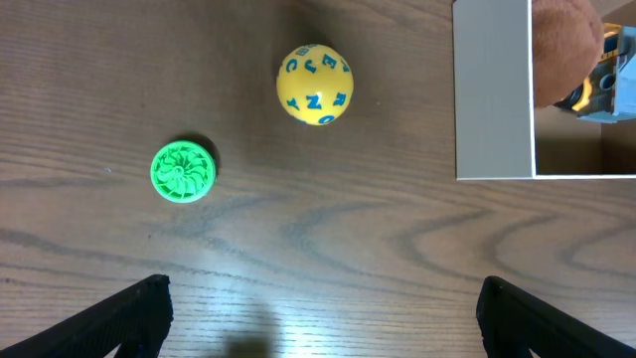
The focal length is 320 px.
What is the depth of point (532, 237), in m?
0.35
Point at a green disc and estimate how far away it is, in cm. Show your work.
Location: (182, 168)
Opposite edges: (150, 172), (215, 172)
Size in pixels = 215 - 150 = 65 px
Physical size ~ 5.2 cm
Distance from the camera = focal length * physical size / size in pixels = 320 * 5.2 / 65 = 25.6 cm
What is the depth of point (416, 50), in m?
0.33
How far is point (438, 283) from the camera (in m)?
0.33
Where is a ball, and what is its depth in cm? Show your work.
Location: (314, 80)
Opposite edges: (298, 119), (332, 49)
Size in pixels = sqrt((332 - 298)**2 + (119 - 49)**2) = 78 px
Physical size ~ 6.1 cm
Distance from the camera = focal length * physical size / size in pixels = 320 * 6.1 / 78 = 25.0 cm
